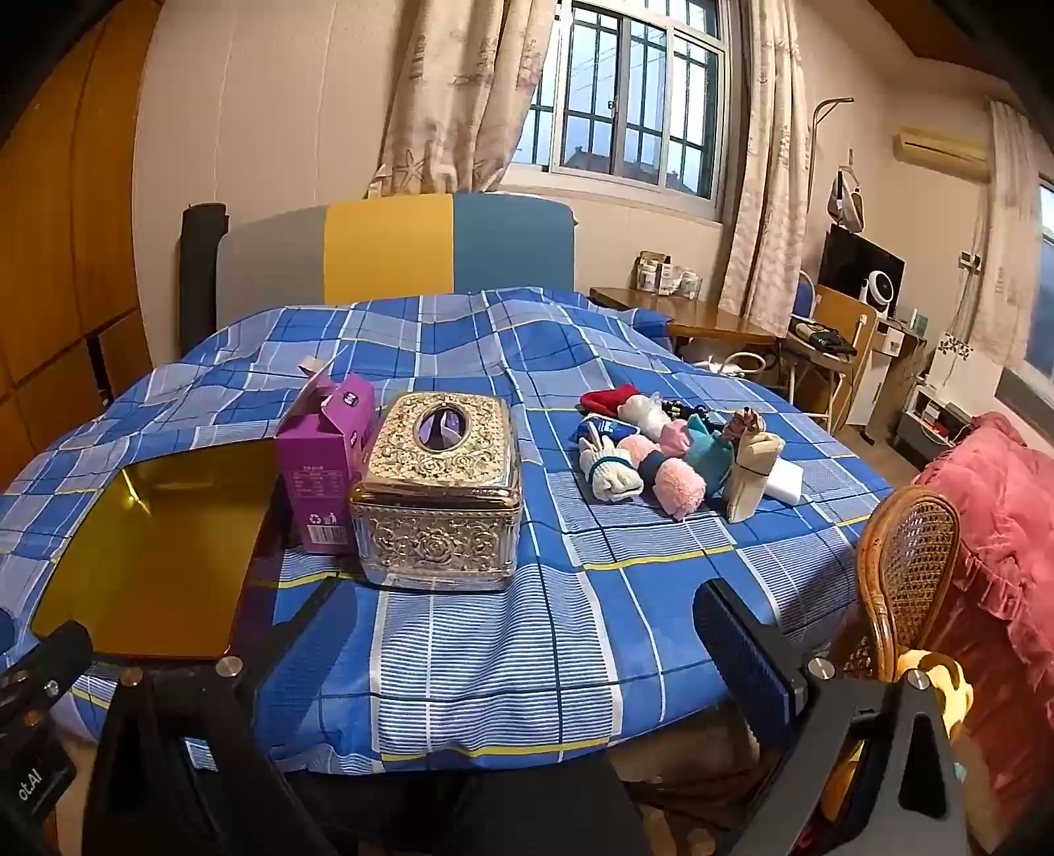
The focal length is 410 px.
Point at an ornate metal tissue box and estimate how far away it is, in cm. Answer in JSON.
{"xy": [437, 500], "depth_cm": 25.8}
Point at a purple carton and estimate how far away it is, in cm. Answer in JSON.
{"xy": [323, 435], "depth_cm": 26.8}
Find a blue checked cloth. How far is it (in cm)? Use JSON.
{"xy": [587, 655], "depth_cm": 26.8}
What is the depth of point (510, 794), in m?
0.226
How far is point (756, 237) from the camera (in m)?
1.344
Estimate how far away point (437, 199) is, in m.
1.004
